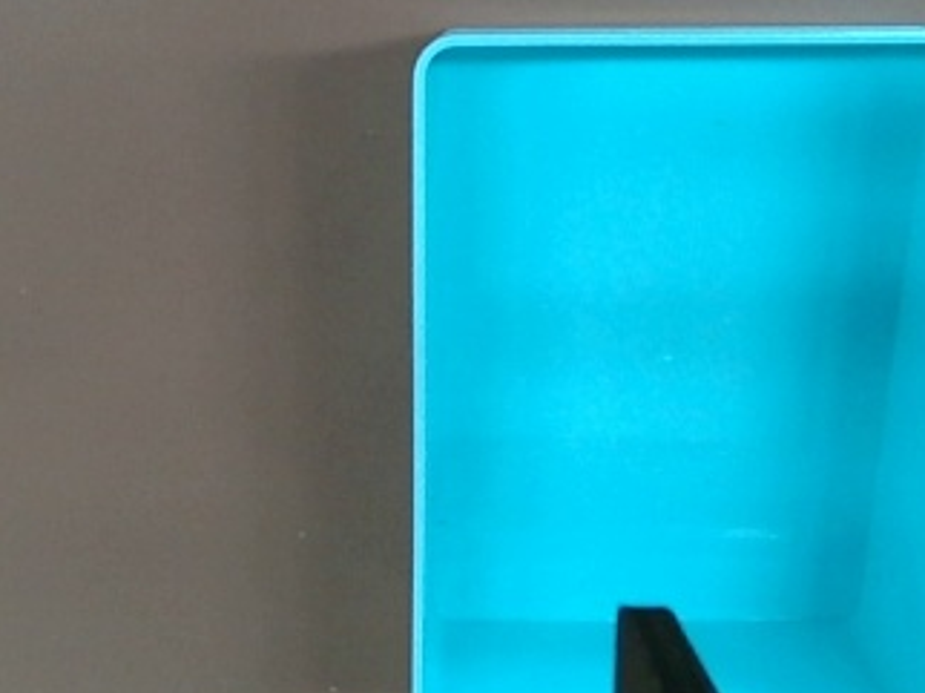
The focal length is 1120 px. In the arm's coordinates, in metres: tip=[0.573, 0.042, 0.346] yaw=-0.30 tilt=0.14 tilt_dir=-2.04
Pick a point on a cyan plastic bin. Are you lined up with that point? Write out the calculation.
Cyan plastic bin: pixel (739, 271)
Going straight down, the gripper lands at: (358, 159)
Offset right in the picture ~ 0.177 m
Offset up in the picture ~ -0.054 m
Picture right, in the arm's axes = (cos(yaw), sin(yaw)) = (cos(-0.30), sin(-0.30)) = (0.955, -0.296)
Picture up, in the arm's axes = (-sin(yaw), cos(yaw)) = (0.296, 0.955)
Move = offset right * picture right + offset up * picture up = 0.177 * (0.955, -0.296) + (-0.054) * (0.296, 0.955) = (0.153, -0.104) m
Goal = tip + move = (0.573, 0.042) + (0.153, -0.104) = (0.726, -0.062) m
Length of the move = sqrt(0.153**2 + (-0.104)**2) = 0.185 m
Lined up (within 0.02 m)? 0.185 >= 0.02, so no
